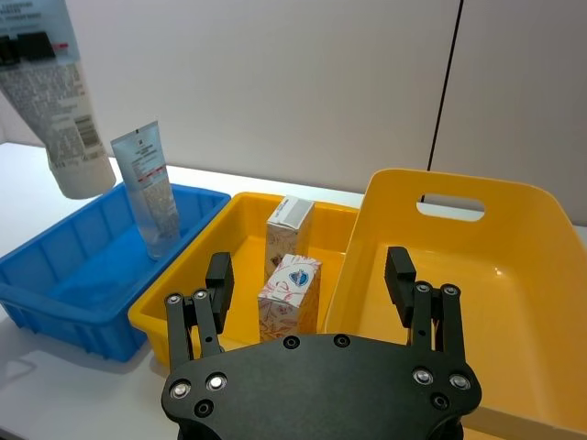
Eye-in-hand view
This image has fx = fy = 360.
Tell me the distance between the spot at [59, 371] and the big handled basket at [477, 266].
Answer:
Best guess: 491 millimeters.
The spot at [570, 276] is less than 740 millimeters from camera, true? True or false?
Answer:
True.
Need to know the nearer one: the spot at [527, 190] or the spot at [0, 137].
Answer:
The spot at [527, 190] is closer.
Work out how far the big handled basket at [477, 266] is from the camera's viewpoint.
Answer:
462 millimeters from the camera.
